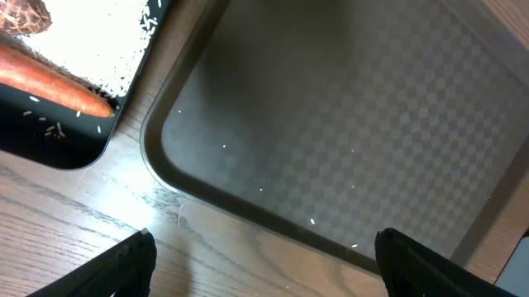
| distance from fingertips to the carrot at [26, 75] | 7.9in. |
